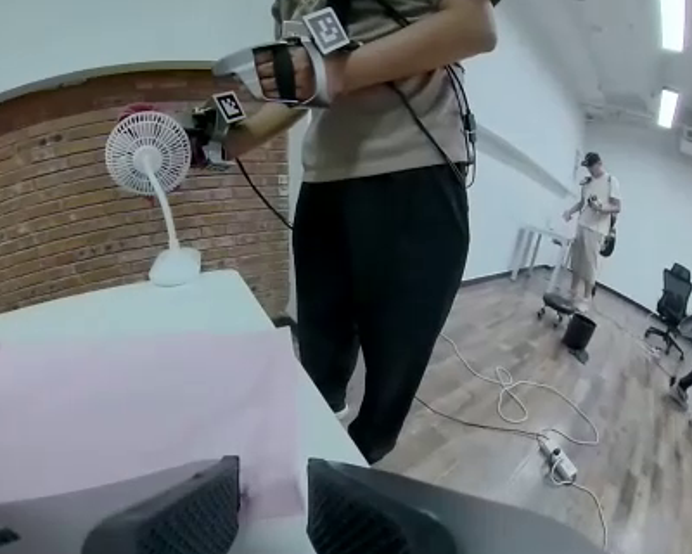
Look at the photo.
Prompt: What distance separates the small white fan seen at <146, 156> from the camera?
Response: 33.8cm

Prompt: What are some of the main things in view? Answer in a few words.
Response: Table, fan, cloth, people, power strip, office chair

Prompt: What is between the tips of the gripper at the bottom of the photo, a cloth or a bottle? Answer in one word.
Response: Cloth

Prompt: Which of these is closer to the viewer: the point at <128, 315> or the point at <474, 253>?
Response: the point at <128, 315>

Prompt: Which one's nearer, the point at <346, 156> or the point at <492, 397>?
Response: the point at <346, 156>

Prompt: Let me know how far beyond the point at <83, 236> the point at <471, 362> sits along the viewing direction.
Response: 70.5cm

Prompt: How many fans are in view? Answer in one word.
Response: One

